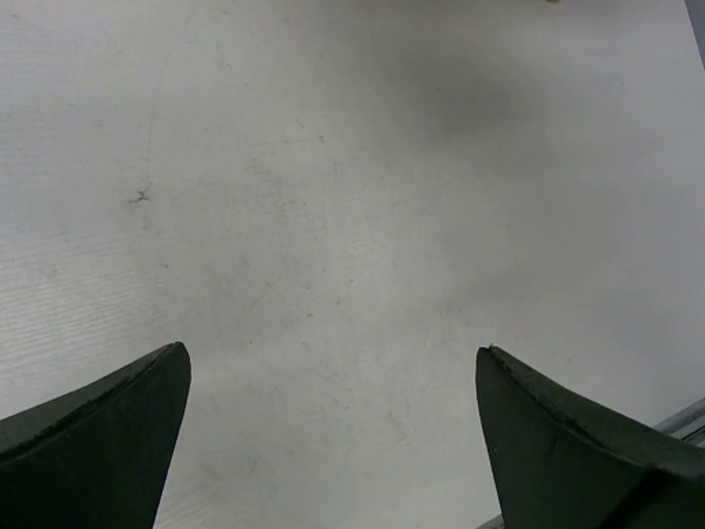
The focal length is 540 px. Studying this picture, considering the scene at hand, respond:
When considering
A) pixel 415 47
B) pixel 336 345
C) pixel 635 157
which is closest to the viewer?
pixel 336 345

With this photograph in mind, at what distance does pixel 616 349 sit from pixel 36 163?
1.639 feet

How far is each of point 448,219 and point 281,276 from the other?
0.508 feet

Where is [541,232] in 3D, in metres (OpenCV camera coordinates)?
(0.172, -0.029, 0.495)

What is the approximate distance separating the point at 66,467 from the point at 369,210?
342 millimetres

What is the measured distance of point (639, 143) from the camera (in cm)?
59.2

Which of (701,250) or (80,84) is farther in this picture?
(701,250)

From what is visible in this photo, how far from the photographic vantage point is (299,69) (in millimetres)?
406

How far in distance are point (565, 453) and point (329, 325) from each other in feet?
0.966

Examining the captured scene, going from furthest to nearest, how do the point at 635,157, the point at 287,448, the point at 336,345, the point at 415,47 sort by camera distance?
the point at 635,157 > the point at 415,47 > the point at 336,345 > the point at 287,448

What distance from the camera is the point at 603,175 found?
552mm

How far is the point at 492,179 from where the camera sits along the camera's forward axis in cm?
47.8

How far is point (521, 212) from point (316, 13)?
0.240 m

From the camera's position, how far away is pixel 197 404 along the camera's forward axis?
1.071 feet

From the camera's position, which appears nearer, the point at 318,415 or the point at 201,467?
the point at 201,467

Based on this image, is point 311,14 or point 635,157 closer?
point 311,14

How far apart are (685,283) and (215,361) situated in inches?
20.32

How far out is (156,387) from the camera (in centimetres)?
12.2

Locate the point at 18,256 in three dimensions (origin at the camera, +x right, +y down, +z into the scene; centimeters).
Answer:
(-18.5, -0.4, 29.7)

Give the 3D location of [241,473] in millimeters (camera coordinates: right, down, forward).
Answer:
(-69, 130, 331)

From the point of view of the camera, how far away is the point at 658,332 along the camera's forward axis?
0.549m

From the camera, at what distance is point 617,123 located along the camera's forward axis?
581 mm

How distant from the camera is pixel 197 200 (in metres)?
0.351
